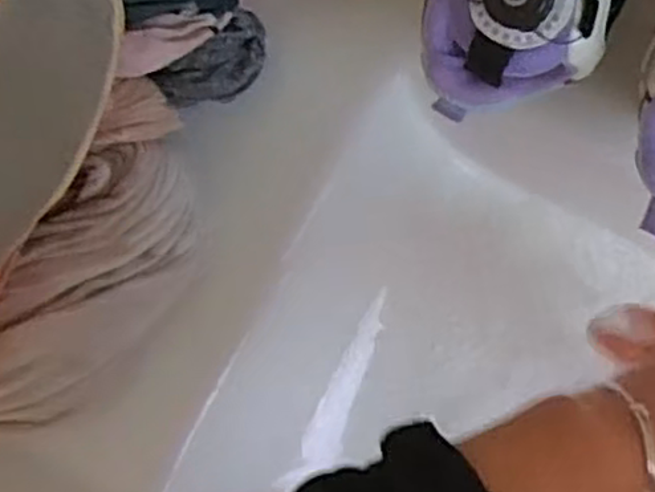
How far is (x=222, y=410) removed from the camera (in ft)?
1.604

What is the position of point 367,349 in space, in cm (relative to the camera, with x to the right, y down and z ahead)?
(2.5, 6.1, 52.5)

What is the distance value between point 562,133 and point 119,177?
283 mm

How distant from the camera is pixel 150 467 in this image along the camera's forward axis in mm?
480

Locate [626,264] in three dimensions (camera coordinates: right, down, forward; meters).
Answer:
(0.202, 0.013, 0.566)

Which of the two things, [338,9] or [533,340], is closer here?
[338,9]

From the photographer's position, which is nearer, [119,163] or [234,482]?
[119,163]

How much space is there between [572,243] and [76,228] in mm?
314

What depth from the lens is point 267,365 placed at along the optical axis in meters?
0.502

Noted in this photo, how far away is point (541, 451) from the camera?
0.336 metres

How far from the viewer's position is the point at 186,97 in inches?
18.19

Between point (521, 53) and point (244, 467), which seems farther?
point (244, 467)

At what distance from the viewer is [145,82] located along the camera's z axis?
0.437m

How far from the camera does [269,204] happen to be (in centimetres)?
48.9

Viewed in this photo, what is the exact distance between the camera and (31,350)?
45.4 centimetres

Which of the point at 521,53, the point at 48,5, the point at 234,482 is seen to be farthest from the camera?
the point at 234,482

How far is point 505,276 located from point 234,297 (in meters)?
0.193

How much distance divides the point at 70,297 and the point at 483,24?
24.9 cm

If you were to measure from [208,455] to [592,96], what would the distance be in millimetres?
320

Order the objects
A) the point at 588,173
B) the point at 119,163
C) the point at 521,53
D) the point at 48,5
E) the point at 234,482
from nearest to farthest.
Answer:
the point at 521,53
the point at 48,5
the point at 119,163
the point at 234,482
the point at 588,173

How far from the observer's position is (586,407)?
360 millimetres

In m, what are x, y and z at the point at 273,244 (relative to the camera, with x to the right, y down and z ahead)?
(-0.029, -0.001, 0.491)
